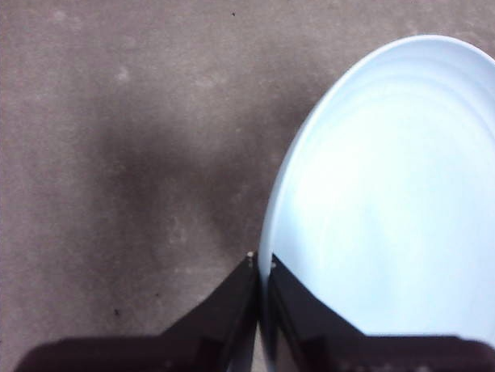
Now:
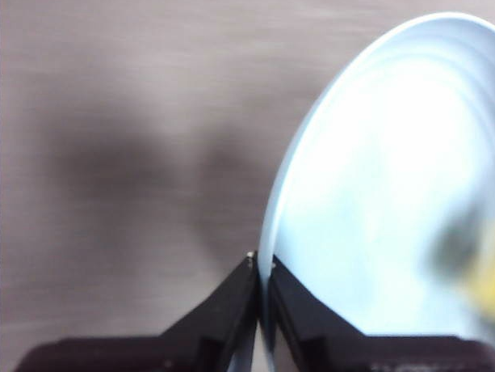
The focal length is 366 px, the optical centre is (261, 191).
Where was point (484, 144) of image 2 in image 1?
out of view
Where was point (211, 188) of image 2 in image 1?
hidden
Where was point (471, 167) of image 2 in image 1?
out of view
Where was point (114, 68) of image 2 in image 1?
[261, 85]
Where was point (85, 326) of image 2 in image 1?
hidden
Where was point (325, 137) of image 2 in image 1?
[465, 138]
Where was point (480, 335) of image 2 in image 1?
out of view
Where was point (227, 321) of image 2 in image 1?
on the gripper
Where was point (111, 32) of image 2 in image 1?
[257, 57]
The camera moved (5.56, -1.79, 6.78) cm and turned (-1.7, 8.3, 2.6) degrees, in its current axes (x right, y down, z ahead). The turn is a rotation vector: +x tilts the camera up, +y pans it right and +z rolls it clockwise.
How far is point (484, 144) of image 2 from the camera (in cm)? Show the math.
Same point in image 1: out of view, so can't triangulate
Depth ≈ 20.5 cm
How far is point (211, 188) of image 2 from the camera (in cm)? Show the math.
Same point in image 1: hidden, so can't triangulate
Depth ≈ 26.6 cm
